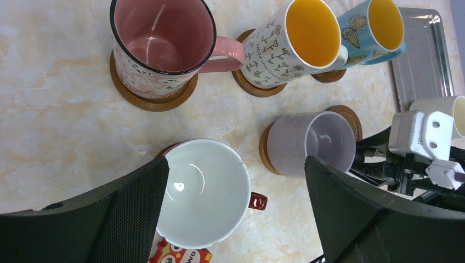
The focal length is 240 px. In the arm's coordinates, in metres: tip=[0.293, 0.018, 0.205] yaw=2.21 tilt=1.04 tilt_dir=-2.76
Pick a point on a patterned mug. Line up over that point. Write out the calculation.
Patterned mug: pixel (284, 46)
Spot straight below the gripper: (183, 161)
Error right in the picture ≈ 0.088 m
Error up in the picture ≈ 0.125 m
Picture right, in the arm's axes = (cos(yaw), sin(yaw)) = (cos(2.21), sin(2.21)) = (-0.597, 0.803)
Picture up, in the arm's axes = (-sin(yaw), cos(yaw)) = (-0.803, -0.597)
Move = error right * picture right + error up * picture up = 0.088 * (-0.597, 0.803) + 0.125 * (-0.803, -0.597) = (-0.153, -0.004) m
Target = tip + move = (0.293, 0.018) + (-0.153, -0.004) = (0.140, 0.014) m
Length of the move = sqrt((-0.153)^2 + (-0.004)^2) = 0.153 m
Lined up to begin with (within 0.02 m)? 0.153 >= 0.02, so no
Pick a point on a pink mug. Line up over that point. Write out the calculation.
Pink mug: pixel (166, 42)
Spot straight below the gripper: (183, 161)
Error right in the picture ≈ -0.026 m
Error up in the picture ≈ 0.150 m
Picture right, in the arm's axes = (cos(yaw), sin(yaw)) = (cos(2.21), sin(2.21)) = (-0.597, 0.803)
Picture up, in the arm's axes = (-sin(yaw), cos(yaw)) = (-0.803, -0.597)
Move = error right * picture right + error up * picture up = -0.026 * (-0.597, 0.803) + 0.150 * (-0.803, -0.597) = (-0.105, -0.110) m
Target = tip + move = (0.293, 0.018) + (-0.105, -0.110) = (0.188, -0.092) m
Length of the move = sqrt((-0.105)^2 + (-0.110)^2) = 0.152 m
Lined up to begin with (within 0.02 m)? 0.152 >= 0.02, so no
